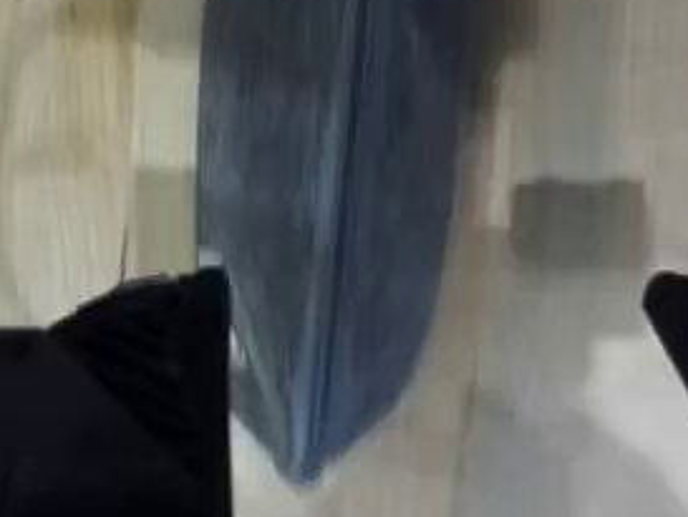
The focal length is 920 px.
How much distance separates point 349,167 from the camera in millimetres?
253

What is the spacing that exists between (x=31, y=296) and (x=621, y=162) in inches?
8.91

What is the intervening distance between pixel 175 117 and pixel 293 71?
0.289ft

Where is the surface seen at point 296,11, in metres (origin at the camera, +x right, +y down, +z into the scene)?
(-0.014, -0.073, 0.267)

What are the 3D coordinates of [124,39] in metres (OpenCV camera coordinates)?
(-0.083, -0.083, 0.337)

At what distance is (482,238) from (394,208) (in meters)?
0.08

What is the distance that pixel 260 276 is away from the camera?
26.7cm

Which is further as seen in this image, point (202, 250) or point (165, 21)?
point (165, 21)

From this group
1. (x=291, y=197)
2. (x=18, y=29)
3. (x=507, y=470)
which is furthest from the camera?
(x=507, y=470)

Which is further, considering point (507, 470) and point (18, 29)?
point (507, 470)

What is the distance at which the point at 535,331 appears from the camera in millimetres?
352

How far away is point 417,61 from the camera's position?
0.27 metres

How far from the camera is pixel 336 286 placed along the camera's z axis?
0.26m

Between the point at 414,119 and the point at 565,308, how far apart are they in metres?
0.11

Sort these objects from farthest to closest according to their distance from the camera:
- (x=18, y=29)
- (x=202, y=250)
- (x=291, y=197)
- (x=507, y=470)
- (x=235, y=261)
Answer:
(x=507, y=470), (x=18, y=29), (x=202, y=250), (x=235, y=261), (x=291, y=197)

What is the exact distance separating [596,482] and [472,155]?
0.427 feet

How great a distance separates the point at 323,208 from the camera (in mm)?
254

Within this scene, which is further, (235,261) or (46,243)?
(46,243)

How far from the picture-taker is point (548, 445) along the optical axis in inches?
14.05

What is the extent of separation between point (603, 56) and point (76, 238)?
206 millimetres

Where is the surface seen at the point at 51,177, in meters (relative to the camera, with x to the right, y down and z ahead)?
(-0.112, -0.031, 0.342)

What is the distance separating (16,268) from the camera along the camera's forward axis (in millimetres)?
345

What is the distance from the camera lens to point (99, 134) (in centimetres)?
34.0
